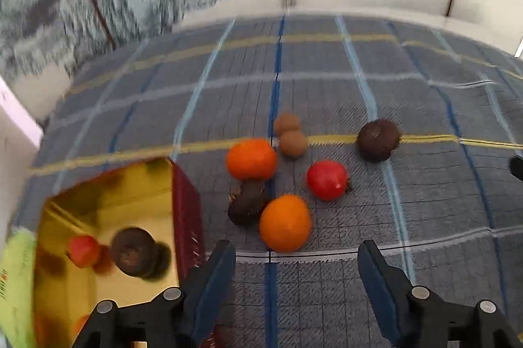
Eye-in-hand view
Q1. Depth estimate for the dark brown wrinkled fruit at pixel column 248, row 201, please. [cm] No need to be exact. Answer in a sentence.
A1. From the lens, the dark brown wrinkled fruit at pixel column 248, row 201 is about 17 centimeters away.

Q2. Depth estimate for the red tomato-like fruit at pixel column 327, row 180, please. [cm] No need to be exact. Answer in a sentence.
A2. From the lens, the red tomato-like fruit at pixel column 327, row 180 is about 18 centimeters away.

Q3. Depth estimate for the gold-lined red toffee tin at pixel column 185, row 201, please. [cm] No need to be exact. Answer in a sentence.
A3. From the lens, the gold-lined red toffee tin at pixel column 185, row 201 is about 16 centimeters away.

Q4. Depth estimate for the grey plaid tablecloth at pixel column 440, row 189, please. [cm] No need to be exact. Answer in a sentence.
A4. From the lens, the grey plaid tablecloth at pixel column 440, row 189 is about 20 centimeters away.

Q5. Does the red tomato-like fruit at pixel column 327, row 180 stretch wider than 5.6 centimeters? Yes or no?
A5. no

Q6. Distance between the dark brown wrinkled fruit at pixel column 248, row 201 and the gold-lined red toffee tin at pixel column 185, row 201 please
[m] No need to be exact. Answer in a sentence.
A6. A string stretched from the dark brown wrinkled fruit at pixel column 248, row 201 to the gold-lined red toffee tin at pixel column 185, row 201 would measure 0.05 meters.

